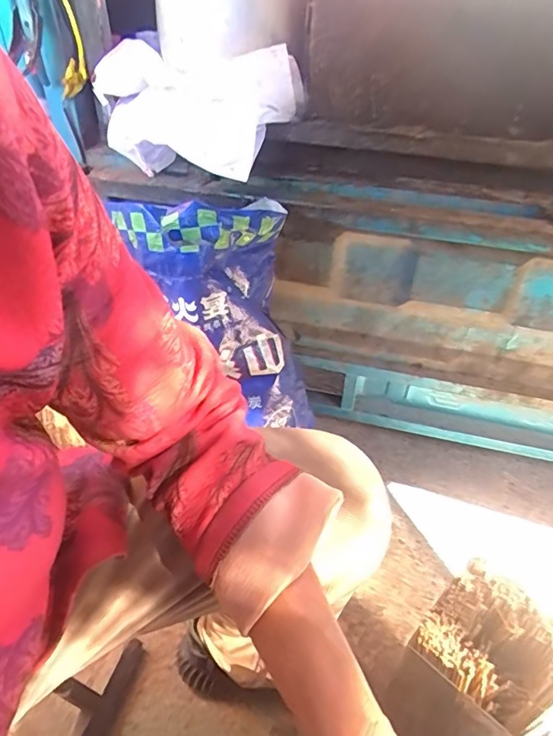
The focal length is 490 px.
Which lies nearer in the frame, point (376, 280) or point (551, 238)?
point (551, 238)

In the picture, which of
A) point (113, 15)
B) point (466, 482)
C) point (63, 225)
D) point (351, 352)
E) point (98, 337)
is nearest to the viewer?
point (63, 225)

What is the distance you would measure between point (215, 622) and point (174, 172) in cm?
62.4

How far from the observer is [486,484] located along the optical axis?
101.0cm

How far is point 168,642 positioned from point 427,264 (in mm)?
693

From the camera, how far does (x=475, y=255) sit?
701 mm

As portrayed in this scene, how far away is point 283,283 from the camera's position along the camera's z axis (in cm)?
81.3

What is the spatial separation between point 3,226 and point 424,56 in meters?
0.27

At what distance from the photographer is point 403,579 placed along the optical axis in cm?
82.1

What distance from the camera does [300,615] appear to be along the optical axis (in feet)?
0.87

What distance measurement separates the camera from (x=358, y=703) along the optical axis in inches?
9.23

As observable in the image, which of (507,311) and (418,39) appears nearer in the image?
(418,39)

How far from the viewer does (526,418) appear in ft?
2.99

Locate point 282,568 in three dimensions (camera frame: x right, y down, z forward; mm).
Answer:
(3, 117, 283)

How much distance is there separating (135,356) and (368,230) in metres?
0.53

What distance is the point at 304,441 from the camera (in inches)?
15.40

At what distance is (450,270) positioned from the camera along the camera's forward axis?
73.5cm

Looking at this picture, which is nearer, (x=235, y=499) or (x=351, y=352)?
(x=235, y=499)

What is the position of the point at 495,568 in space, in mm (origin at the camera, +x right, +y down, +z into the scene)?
(449, 413, 1000)

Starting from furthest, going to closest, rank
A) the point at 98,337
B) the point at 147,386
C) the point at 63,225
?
the point at 147,386 > the point at 98,337 > the point at 63,225

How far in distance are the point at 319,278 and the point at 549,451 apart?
1.847 ft

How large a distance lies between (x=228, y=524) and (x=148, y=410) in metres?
0.09

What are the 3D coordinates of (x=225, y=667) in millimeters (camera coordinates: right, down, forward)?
(-65, 378, 614)
